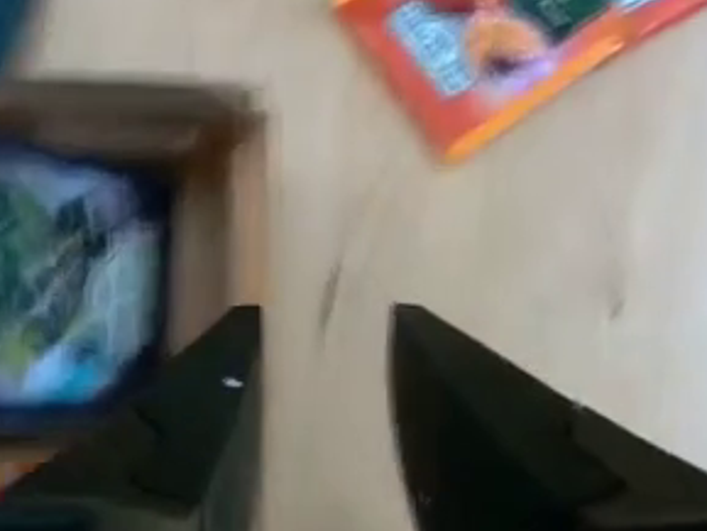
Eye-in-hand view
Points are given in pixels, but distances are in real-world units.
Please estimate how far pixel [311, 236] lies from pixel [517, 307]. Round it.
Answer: It comes to 7 cm.
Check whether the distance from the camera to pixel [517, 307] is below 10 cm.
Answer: no
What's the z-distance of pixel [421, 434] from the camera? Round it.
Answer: Pixel [421, 434] sits about 9 cm away.
